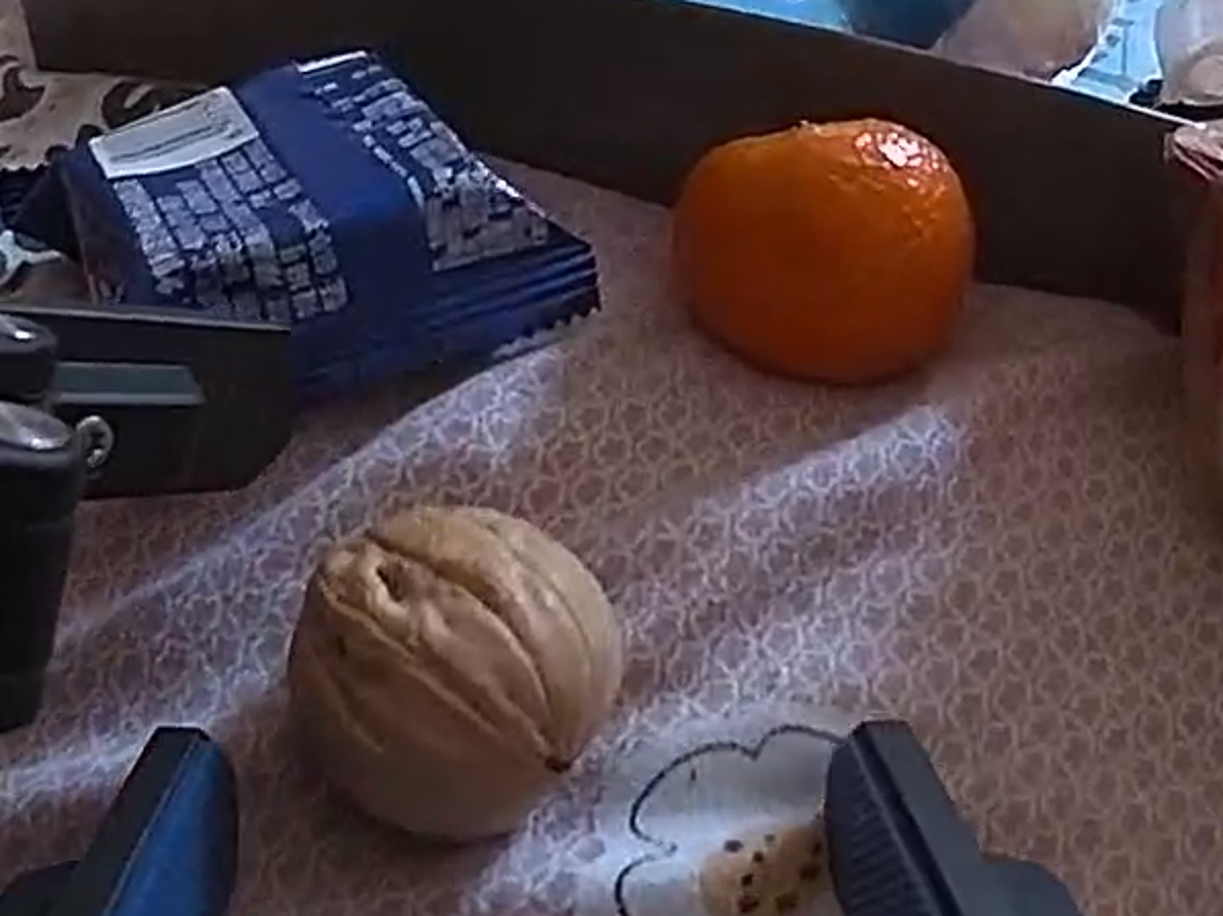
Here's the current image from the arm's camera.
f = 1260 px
How wide is the walnut, for grasping purposes? Give it in centimeters. Answer: 3.1
Do you have the blue snack packet in sight? Reply YES or NO. Answer: YES
